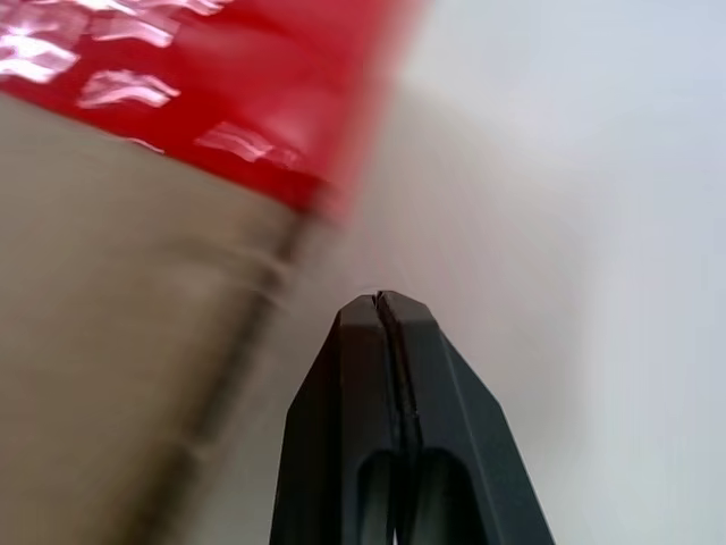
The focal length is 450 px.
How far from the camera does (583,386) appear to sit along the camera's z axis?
0.117m

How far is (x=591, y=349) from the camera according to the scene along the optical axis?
4.86 inches

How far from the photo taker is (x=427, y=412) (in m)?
0.061

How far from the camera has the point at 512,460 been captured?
60 mm

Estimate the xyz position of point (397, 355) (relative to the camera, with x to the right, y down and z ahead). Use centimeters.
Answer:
(0.6, 1.3, 6.9)

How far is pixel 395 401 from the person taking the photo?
64mm

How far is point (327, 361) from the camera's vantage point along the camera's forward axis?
0.237 feet

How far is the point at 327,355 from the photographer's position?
0.073 m

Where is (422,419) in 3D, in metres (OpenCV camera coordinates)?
(0.009, 0.020, 0.060)

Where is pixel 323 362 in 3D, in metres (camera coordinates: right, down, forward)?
(-0.005, 0.015, 0.072)

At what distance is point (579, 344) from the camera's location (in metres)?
0.123

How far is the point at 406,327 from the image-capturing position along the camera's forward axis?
0.236ft
